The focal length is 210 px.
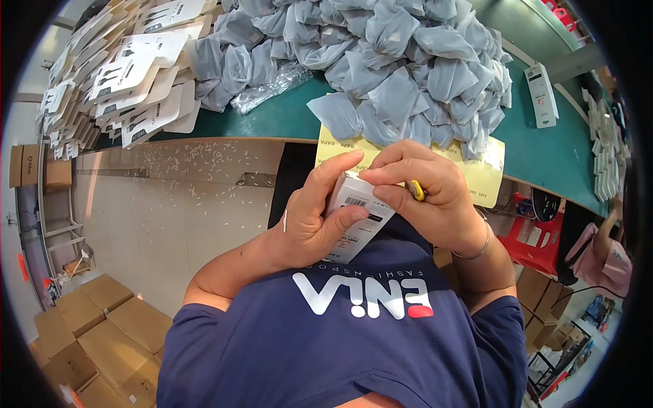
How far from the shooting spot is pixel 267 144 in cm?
102.1

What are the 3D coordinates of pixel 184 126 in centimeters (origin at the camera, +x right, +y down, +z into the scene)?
(-21.7, -12.8, 27.4)

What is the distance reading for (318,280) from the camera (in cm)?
20.6

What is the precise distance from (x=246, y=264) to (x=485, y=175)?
1.266 ft

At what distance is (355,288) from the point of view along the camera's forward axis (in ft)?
0.66

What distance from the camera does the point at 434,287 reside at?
0.20 m

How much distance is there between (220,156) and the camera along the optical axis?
1.06m

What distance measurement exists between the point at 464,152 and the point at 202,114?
1.372 feet

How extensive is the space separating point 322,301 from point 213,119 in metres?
0.31

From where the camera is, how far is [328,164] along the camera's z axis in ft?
0.56

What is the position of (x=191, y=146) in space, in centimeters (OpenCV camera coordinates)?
(-77.9, -36.4, 108.6)

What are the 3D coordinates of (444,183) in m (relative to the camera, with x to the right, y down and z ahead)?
(0.097, -0.017, 0.141)

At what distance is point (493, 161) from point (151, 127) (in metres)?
0.54

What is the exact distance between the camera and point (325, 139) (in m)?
0.28

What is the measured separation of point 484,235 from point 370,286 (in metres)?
0.13

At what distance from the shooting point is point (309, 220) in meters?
0.19

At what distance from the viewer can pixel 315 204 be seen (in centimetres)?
18.2

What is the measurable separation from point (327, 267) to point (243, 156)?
0.97 metres
